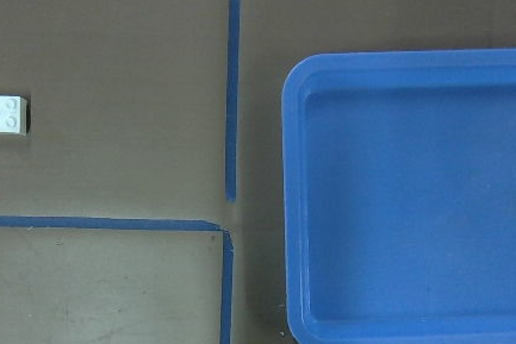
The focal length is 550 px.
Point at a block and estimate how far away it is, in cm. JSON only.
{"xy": [7, 114], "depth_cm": 49.6}
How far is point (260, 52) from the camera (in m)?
0.51
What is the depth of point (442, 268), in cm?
52.4
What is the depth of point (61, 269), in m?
0.52
